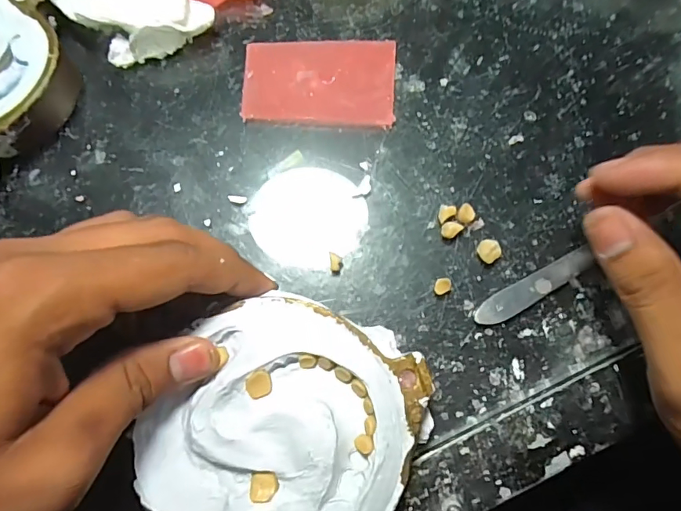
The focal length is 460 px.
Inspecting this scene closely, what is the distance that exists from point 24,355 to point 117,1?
0.585 feet

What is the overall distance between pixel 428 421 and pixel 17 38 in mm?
246

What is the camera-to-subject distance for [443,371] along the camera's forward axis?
21.2 centimetres

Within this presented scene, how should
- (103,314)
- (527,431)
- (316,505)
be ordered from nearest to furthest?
(103,314), (316,505), (527,431)

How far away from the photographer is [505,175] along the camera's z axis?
0.759ft

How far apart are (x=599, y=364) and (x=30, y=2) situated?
31.4 centimetres

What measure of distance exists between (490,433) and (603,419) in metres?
0.052

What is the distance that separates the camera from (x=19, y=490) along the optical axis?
0.393ft

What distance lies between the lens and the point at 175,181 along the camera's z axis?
227mm

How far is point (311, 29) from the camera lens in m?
0.243

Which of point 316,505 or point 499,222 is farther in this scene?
point 499,222

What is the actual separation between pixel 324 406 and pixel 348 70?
0.164 metres

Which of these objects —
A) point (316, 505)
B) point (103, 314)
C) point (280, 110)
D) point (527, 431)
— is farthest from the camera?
point (280, 110)

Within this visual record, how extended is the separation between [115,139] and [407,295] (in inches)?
6.41

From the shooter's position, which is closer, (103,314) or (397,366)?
(103,314)

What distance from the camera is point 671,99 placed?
239mm

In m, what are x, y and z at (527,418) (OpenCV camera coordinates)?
(0.085, 0.074, 0.211)

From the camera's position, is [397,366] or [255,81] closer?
[397,366]

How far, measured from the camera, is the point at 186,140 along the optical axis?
0.758ft

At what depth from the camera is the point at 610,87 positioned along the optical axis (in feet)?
0.790

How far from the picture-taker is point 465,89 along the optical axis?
23.9cm

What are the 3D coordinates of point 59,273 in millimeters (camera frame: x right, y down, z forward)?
(-77, 5, 128)

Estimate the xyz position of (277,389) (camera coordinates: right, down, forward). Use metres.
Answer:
(-0.025, 0.053, 0.184)
